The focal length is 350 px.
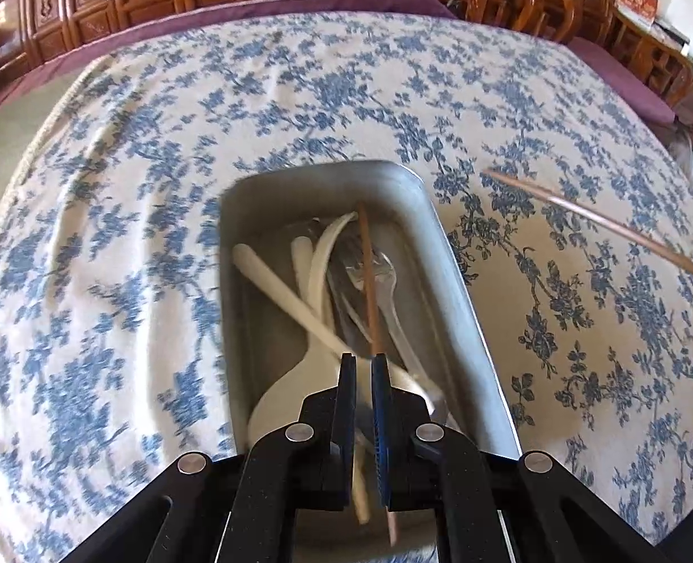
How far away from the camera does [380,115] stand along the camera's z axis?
31.3 cm

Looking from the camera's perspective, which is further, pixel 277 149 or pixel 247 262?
pixel 277 149

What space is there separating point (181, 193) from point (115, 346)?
0.440ft

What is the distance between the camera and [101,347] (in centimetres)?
19.4

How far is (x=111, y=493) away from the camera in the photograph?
14.8 cm

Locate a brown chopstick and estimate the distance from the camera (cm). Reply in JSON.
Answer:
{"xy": [368, 284], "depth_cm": 20.3}

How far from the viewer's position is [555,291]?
0.230 m

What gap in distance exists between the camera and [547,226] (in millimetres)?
260

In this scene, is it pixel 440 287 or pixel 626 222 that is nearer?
pixel 440 287

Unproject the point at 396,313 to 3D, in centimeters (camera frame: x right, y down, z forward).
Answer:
(3.1, 2.0, 21.4)

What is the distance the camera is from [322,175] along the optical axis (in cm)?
21.0

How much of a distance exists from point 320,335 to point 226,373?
0.055 metres

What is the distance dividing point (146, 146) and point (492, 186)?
329mm

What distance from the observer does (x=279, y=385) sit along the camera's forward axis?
177 mm

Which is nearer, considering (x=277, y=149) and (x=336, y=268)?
(x=336, y=268)

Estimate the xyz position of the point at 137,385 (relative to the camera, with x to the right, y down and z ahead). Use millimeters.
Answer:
(-132, 65, 184)

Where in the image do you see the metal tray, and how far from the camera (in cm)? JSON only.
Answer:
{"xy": [456, 278], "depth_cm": 17.2}

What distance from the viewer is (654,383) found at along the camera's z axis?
0.629 ft

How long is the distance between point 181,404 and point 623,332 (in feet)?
1.063
